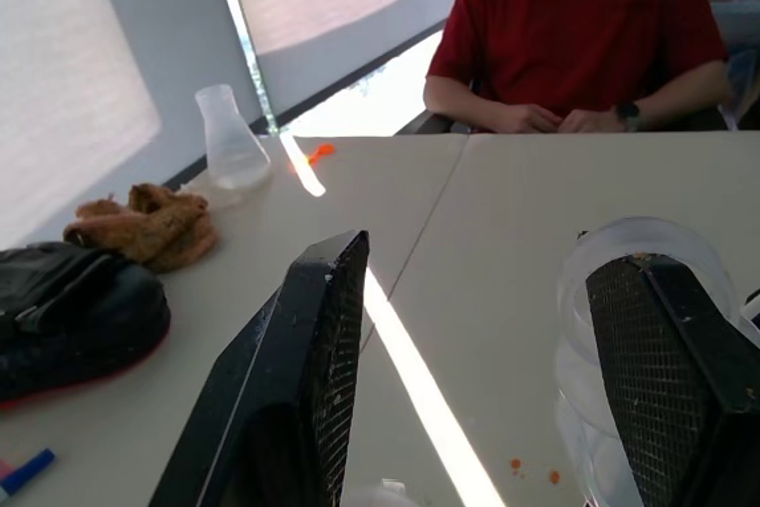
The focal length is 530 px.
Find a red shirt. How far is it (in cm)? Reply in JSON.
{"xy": [629, 28], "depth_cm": 101.9}
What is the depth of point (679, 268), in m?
0.08
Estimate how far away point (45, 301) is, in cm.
43.8
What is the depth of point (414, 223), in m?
0.62
